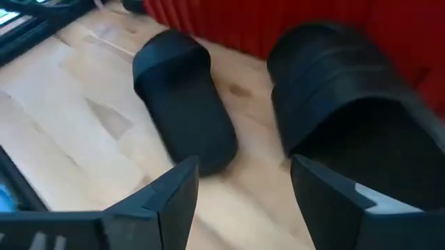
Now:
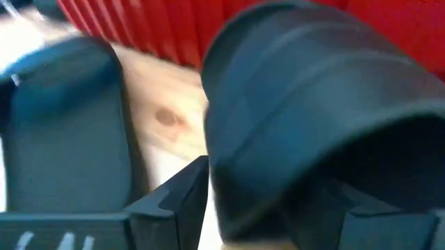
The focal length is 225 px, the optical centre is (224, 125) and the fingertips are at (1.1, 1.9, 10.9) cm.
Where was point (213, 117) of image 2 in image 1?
[279, 93]
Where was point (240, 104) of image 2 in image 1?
[295, 88]
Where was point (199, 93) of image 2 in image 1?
[257, 74]
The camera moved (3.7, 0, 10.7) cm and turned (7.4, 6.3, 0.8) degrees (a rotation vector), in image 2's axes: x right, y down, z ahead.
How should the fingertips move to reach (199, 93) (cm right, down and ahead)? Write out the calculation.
In image 1: (257, 74)
Lens distortion: small
Without the rotation = (257, 74) rotated by (-7.4, -6.3, -0.8) degrees = (231, 104)
Shift in x = 231 − 199 = 32 px
Pixels from centre = 231 − 224 = 7 px
Depth = (focal length × move right − pixels from centre × move ahead) ÷ shift = (225 × 3.7 − 7 × 10.7) ÷ 32 = (832.5 − 74.9) ÷ 32 = 757.6 ÷ 32 = 23.7 cm
Right of the camera = (x − centre x) × depth ÷ focal length = (199 − 224) × 23.7 ÷ 225 = -2.6 cm
Down from the camera = (y − centre y) × depth ÷ focal length = (93 − 125) × 23.7 ÷ 225 = -3.4 cm
Offset = (right, down, depth) − fingertips = (-2.6, -3.4, 23.7) − (1.1, 1.9, 10.9) = (-3.7, -5.3, 12.8) cm
If I closed now, would that point be between the fingertips? no
